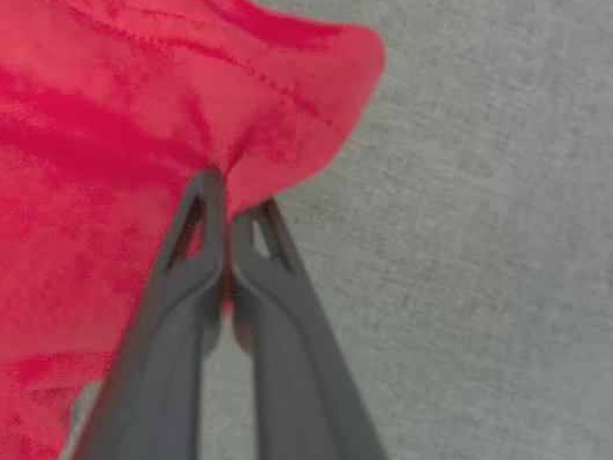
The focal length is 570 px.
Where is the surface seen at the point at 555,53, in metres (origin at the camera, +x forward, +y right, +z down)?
(0.184, 0.078, -0.056)

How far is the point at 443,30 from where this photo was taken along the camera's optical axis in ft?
0.567

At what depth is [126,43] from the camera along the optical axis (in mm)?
137

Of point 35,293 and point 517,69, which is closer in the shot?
point 35,293

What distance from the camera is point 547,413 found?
0.193m

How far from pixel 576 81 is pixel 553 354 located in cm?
8.6

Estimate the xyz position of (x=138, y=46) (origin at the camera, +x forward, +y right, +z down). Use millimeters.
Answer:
(138, -43, -48)

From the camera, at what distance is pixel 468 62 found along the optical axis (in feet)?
0.577

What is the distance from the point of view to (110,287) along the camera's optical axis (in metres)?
0.148

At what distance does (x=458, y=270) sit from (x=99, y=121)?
0.113 meters

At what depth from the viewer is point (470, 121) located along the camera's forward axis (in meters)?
0.177

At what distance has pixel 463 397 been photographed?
18.5 cm

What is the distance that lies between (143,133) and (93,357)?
0.200ft

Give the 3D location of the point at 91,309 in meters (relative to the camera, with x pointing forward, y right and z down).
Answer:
(0.147, -0.057, 0.021)

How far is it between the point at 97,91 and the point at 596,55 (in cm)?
15.6

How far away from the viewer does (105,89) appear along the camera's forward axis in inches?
5.39

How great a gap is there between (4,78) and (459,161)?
132mm

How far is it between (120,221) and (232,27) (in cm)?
6.0

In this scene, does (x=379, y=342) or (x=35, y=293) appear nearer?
(x=35, y=293)

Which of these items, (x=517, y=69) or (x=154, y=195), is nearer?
(x=154, y=195)

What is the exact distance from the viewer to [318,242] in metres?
0.167
